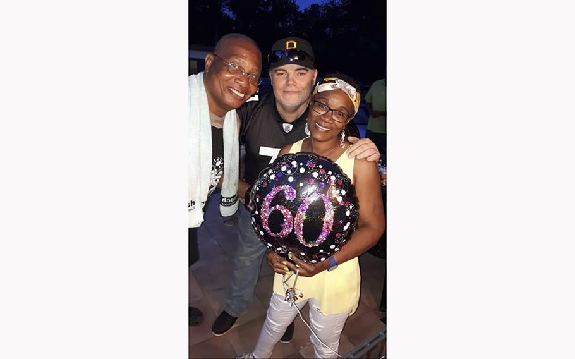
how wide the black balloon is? 0.42 m
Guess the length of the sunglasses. 0.17 m
